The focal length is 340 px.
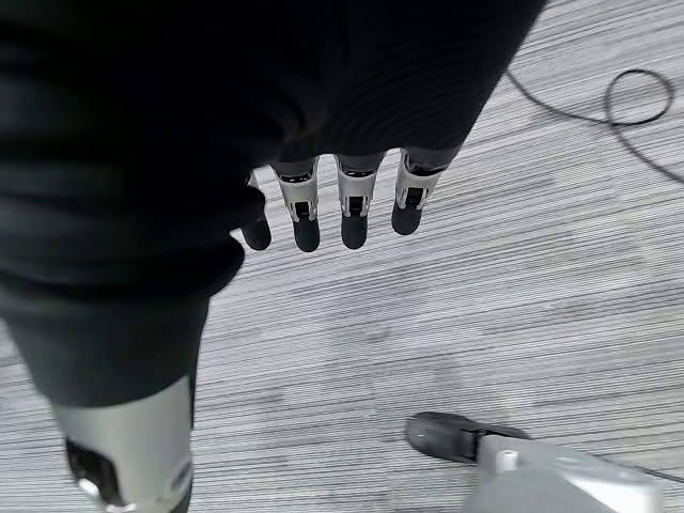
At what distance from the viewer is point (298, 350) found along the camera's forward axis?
0.65 meters

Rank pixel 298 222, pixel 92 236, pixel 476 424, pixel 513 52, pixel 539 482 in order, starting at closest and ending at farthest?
pixel 92 236
pixel 513 52
pixel 298 222
pixel 539 482
pixel 476 424

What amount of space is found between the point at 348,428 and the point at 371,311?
0.686 feet

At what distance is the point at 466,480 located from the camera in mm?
527

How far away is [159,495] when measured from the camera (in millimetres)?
75

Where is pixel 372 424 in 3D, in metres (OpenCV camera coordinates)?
(0.083, 0.264, 0.585)

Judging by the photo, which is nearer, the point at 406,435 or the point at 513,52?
the point at 513,52

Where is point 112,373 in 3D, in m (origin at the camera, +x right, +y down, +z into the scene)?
(-0.036, 0.017, 0.058)

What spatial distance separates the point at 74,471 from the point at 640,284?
0.73 metres

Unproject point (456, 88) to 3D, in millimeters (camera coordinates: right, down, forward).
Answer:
(30, -42, 77)

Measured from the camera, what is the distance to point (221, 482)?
0.62 meters

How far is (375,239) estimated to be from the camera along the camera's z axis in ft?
2.16

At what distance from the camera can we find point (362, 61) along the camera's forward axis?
0.06 m

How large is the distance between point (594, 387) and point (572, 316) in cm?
11.1

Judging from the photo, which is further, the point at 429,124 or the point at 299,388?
the point at 299,388

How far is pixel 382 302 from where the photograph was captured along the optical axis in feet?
2.07

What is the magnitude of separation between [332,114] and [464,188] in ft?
2.07

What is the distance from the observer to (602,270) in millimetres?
554

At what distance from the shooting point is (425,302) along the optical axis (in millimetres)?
610

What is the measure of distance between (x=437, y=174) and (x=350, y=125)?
0.07m

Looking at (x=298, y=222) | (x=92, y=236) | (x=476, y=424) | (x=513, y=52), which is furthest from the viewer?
(x=476, y=424)

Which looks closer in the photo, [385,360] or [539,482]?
[539,482]

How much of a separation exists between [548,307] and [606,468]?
13.30 inches
